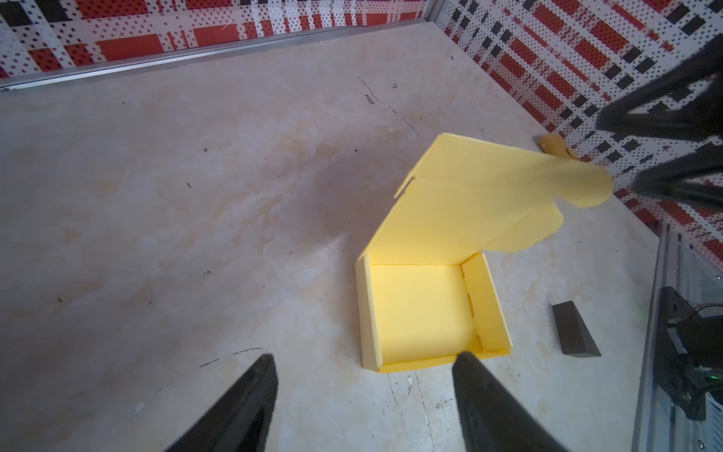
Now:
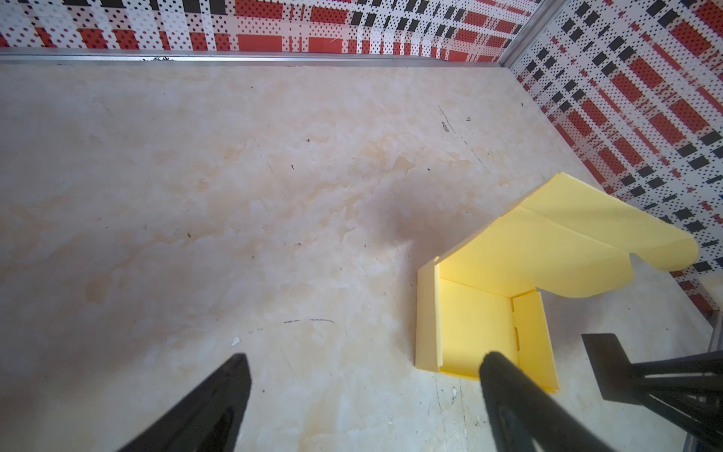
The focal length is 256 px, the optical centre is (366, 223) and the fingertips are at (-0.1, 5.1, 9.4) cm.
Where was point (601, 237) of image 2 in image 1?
[519, 189]
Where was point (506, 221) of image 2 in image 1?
[410, 196]
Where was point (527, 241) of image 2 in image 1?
[445, 212]
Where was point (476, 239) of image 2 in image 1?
[386, 222]
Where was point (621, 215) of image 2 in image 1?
[526, 163]
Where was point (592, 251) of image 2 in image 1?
[517, 203]
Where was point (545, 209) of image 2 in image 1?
[446, 174]
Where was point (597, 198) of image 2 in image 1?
[494, 153]
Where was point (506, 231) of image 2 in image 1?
[416, 205]
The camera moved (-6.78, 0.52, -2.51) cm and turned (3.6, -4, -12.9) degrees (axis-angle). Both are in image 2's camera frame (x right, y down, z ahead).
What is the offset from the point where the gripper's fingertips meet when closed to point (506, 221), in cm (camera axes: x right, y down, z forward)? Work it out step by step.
Same point in image 1: (410, 196)
Lens distortion: small
Without the rotation = (410, 196) rotated by (-3.6, 4, 12.9) degrees = (432, 224)
Disparity in x = 432 - 506 = -74 px
Pixels from centre = 432 - 366 = 66 px
Depth = (focal length * move right - pixels from centre * move ahead) / disparity = (256 * (-6.78) - 66 * (-2.51)) / (-74) = (-1735.68 - (-165.66)) / (-74) = -1570.02 / (-74) = 21.2 cm
Right of the camera = (x - centre x) * depth / focal length = (506 - 366) * 21.2 / 256 = 11.6 cm
Down from the camera = (y - centre y) * depth / focal length = (221 - 223) * 21.2 / 256 = -0.2 cm
From the fingertips = (right, down, depth) - fingertips = (11.6, -0.2, 21.2) - (-0.1, 5.1, 9.4) = (11.7, -5.3, 11.8) cm
Between the fingers? no
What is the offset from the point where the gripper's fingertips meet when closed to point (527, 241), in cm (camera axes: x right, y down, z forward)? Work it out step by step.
Same point in image 1: (445, 212)
Lens distortion: small
Without the rotation = (445, 212) rotated by (-3.6, 4, 12.9) degrees = (464, 248)
Disparity in x = 464 - 527 = -63 px
Pixels from centre = 464 - 366 = 98 px
Depth = (focal length * move right - pixels from centre * move ahead) / disparity = (256 * (-6.78) - 98 * (-2.51)) / (-63) = (-1735.68 - (-245.98)) / (-63) = -1489.7 / (-63) = 23.6 cm
Right of the camera = (x - centre x) * depth / focal length = (527 - 366) * 23.6 / 256 = 14.8 cm
Down from the camera = (y - centre y) * depth / focal length = (241 - 223) * 23.6 / 256 = 1.7 cm
From the fingertips = (right, down, depth) - fingertips = (14.8, 1.7, 23.6) - (-0.1, 5.1, 9.4) = (14.9, -3.4, 14.2) cm
Between the fingers? no
